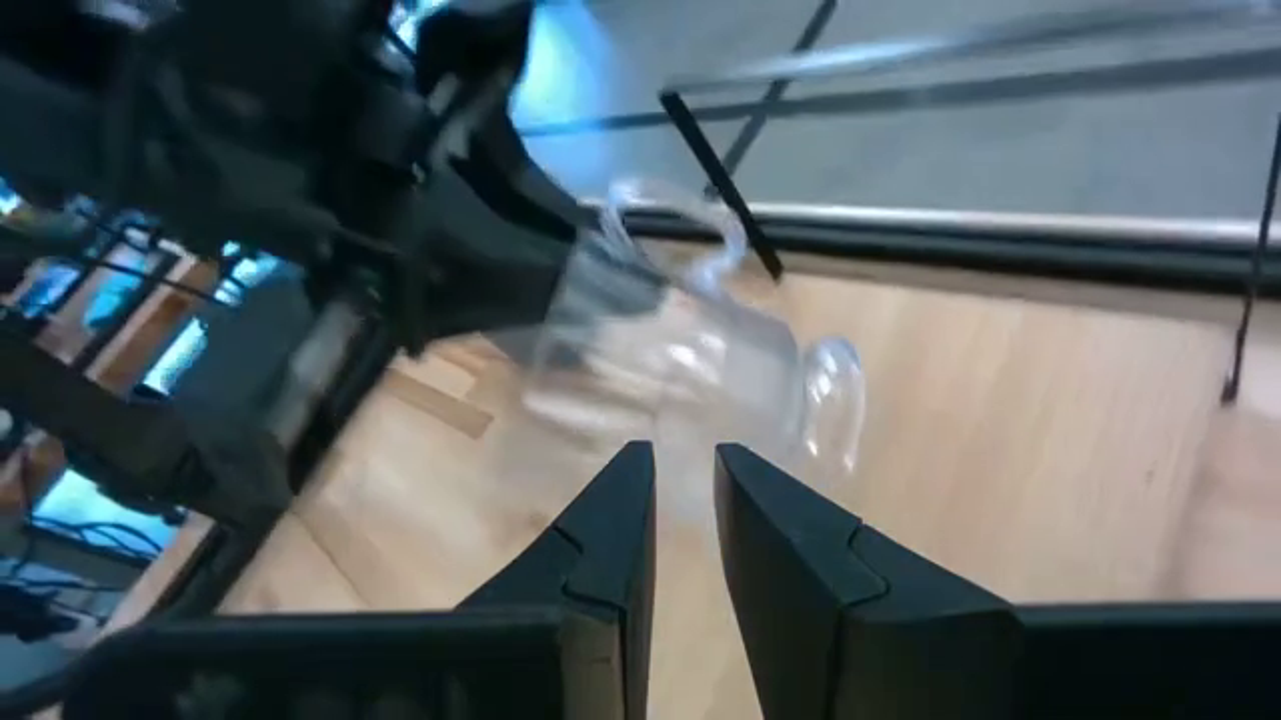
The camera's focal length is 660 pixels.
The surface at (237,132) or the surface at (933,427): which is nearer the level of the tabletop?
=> surface at (933,427)
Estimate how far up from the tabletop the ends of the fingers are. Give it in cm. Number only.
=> 17.9
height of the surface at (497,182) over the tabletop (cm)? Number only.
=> 18.7
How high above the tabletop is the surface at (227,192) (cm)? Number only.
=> 23.4
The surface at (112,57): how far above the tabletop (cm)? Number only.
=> 26.8
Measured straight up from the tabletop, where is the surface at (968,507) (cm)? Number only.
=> 0.0
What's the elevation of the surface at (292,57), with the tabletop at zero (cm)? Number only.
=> 24.5
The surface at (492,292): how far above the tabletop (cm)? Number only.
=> 17.1
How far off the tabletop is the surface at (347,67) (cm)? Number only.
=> 23.5
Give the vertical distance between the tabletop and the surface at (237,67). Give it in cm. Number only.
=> 25.1
